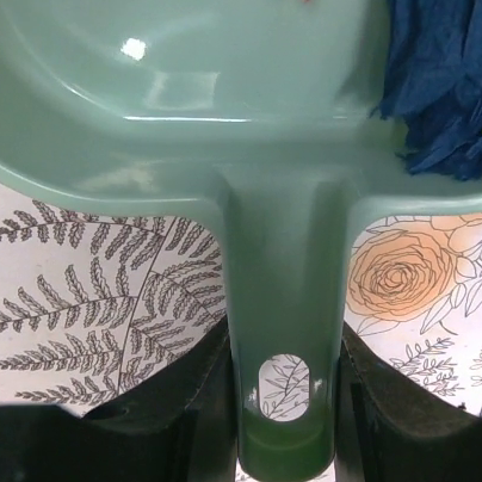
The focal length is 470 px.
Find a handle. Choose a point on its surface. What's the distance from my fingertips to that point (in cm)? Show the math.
Where the fingertips would meet: pixel (285, 325), depth: about 14.9 cm
Handle: pixel (288, 241), depth: about 10.1 cm
Ahead = object depth - fingertip depth = 10.1 - 14.9 = -4.8 cm
Right of the fingertips: about 0.1 cm
Down from the fingertips: about -2.4 cm
Straight-line distance = sqrt(ahead^2 + right^2 + down^2) = sqrt((-4.8)^2 + 0.1^2 + (-2.4)^2) = 5.4 cm
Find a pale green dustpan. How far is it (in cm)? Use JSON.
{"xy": [210, 100], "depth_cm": 11.3}
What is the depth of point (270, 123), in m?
0.115
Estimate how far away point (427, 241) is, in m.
0.148
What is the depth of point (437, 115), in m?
0.095
